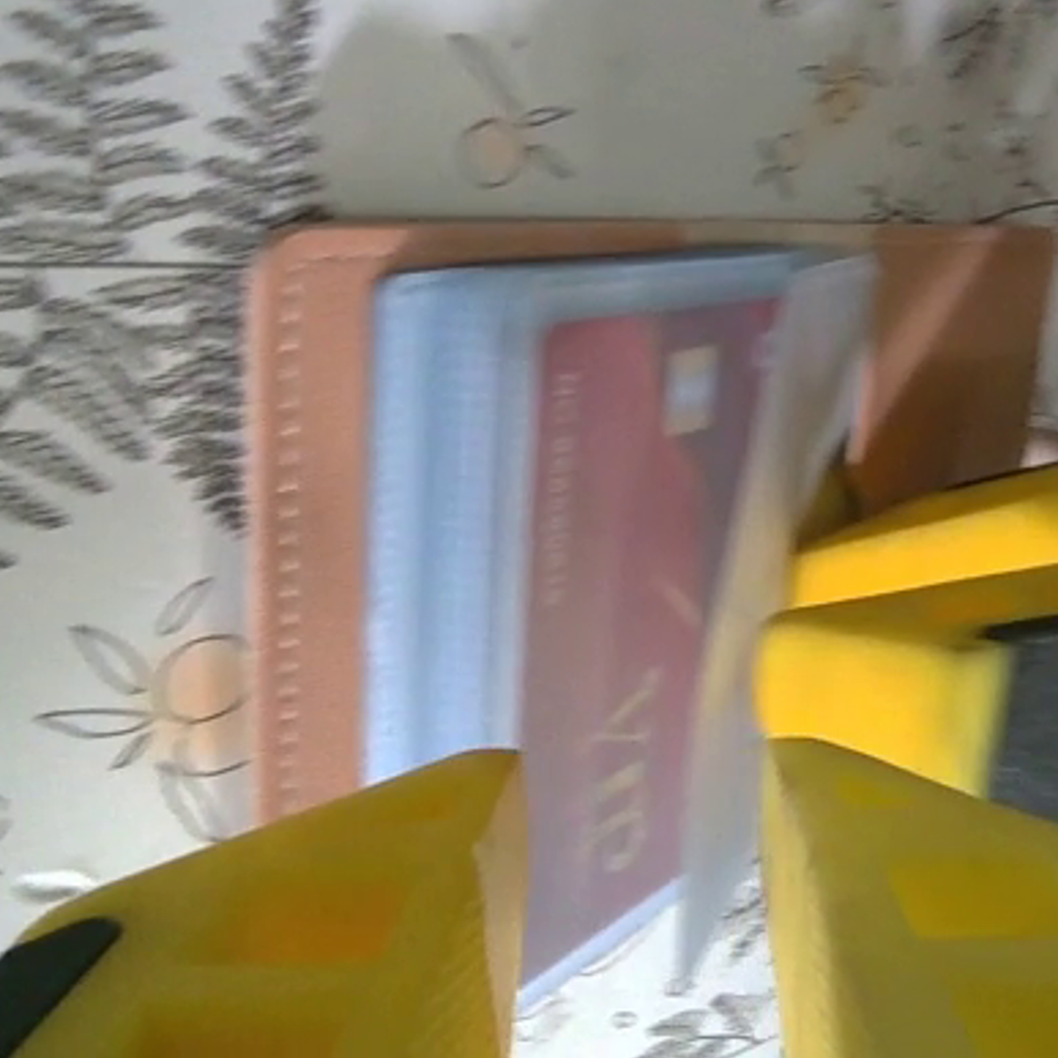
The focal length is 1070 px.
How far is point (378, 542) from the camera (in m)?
0.12
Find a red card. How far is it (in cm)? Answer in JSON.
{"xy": [630, 572], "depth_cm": 13.3}
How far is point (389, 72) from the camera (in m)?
0.11
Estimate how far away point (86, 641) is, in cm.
10.6
